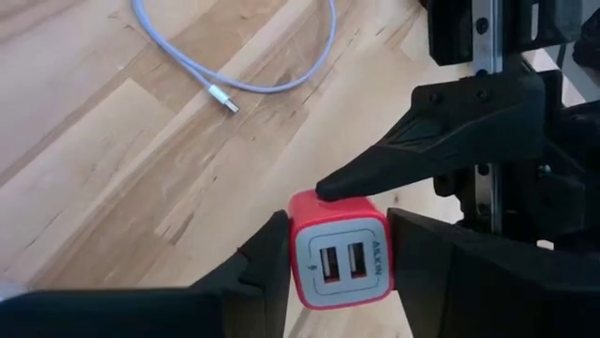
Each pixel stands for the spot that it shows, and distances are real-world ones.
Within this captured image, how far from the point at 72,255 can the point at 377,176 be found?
0.191 meters

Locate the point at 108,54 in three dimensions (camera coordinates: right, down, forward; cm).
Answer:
(-14.3, -8.7, 22.5)

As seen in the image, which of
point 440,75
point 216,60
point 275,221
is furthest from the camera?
point 440,75

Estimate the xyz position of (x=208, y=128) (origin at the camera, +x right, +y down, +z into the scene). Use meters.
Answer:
(-0.074, -0.036, 0.248)

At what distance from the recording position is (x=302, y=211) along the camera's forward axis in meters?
0.096

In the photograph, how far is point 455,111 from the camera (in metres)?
0.122

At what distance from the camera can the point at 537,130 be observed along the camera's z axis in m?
0.106

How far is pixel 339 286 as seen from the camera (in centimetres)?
8.9

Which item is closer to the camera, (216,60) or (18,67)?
(18,67)

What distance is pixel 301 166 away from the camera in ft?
0.918

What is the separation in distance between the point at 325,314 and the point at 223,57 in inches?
9.45

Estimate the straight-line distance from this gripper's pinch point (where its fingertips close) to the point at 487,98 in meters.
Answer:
0.077

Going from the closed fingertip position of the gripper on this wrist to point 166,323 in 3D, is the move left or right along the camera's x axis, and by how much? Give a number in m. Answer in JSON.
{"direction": "left", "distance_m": 0.026}

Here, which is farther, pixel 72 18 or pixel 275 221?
pixel 72 18

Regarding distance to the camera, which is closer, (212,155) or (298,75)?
(212,155)

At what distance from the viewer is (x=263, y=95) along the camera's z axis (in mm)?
277

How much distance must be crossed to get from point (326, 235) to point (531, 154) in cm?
8.2

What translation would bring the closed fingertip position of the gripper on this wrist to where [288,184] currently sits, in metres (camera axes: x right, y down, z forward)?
(-0.021, -0.007, 0.161)

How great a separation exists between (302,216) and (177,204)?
162mm

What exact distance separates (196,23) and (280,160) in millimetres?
140

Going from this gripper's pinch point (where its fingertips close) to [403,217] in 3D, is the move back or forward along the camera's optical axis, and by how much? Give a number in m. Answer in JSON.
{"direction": "back", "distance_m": 0.019}

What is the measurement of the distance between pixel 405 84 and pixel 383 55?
0.140 ft

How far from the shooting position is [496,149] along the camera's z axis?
106 mm

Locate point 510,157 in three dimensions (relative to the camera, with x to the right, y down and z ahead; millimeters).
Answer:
(75, -5, 107)

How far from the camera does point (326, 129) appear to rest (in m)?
0.302

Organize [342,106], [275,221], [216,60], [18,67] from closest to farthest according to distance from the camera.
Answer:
[275,221] < [18,67] < [216,60] < [342,106]

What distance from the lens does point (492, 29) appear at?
0.419 ft
